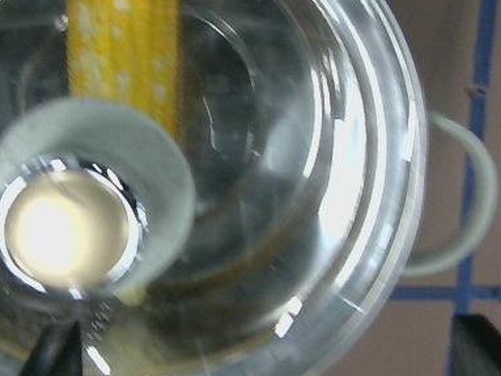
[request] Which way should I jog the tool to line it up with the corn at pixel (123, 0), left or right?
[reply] left
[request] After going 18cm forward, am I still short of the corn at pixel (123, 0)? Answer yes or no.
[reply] no
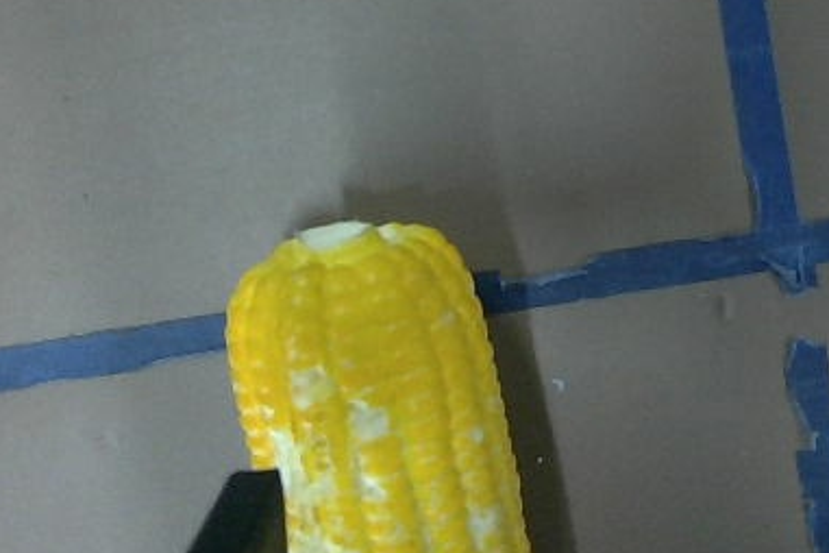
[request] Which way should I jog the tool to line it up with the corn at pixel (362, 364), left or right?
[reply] left
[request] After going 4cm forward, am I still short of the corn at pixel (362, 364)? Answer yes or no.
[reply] no
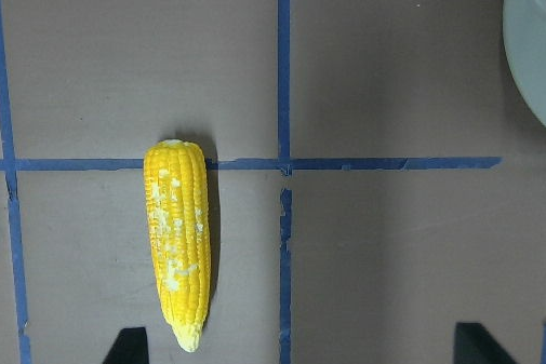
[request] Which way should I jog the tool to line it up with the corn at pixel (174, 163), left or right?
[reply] left
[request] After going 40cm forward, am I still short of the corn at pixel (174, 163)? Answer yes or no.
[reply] no
